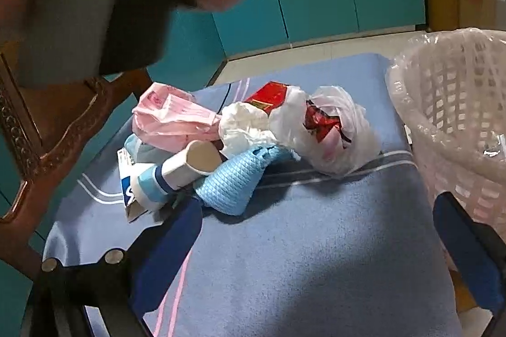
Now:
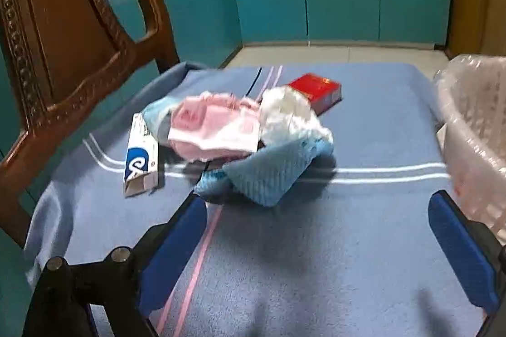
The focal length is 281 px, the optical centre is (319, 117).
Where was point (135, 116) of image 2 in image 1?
[120, 151]
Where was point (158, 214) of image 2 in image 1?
hidden
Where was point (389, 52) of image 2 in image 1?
[371, 41]
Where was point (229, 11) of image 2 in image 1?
[208, 29]
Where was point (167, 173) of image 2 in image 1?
hidden
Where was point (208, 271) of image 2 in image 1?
[191, 280]
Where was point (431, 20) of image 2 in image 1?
[408, 1]
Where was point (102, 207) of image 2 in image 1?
[102, 238]
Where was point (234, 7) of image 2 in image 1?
[212, 24]
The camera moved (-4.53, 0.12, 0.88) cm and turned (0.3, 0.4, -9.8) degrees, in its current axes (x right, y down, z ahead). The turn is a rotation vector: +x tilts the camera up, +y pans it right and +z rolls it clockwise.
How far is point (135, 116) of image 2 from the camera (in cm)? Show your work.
In image 1: (120, 151)
Lens distortion: too large to triangulate
Estimated depth ≈ 31.5 cm
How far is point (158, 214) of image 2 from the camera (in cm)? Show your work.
In image 1: hidden, so can't triangulate
Estimated depth ≈ 21.3 cm
